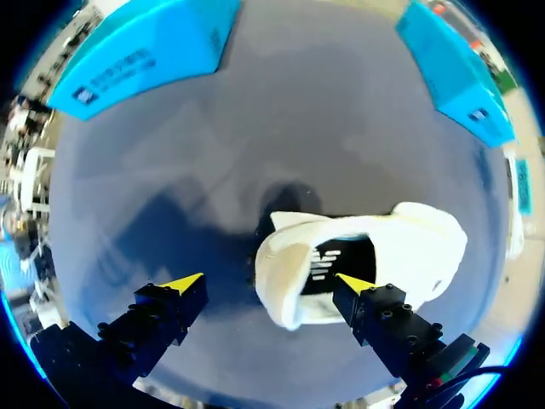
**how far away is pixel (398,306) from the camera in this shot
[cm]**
5.8 cm.

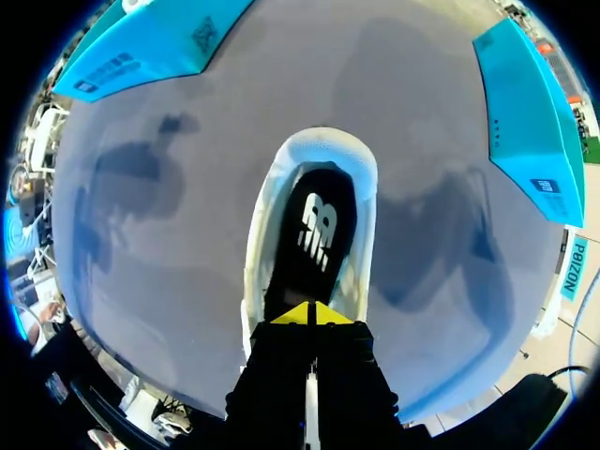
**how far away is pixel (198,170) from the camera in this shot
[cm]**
18.0 cm.

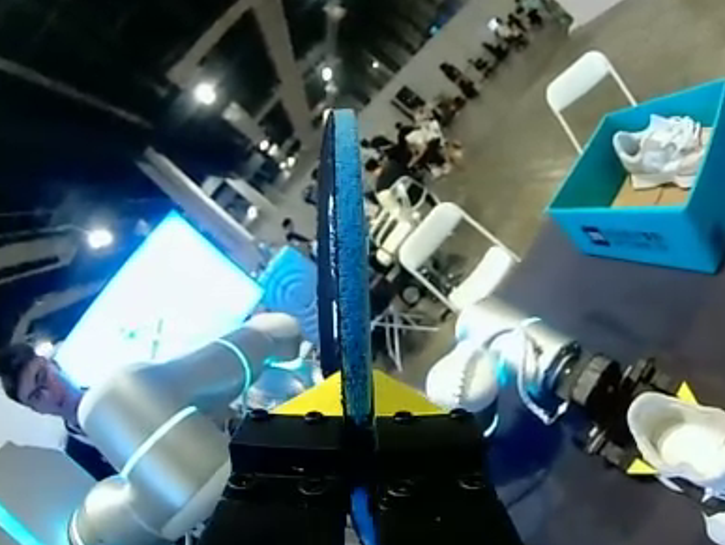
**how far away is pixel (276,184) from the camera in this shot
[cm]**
705.6 cm.

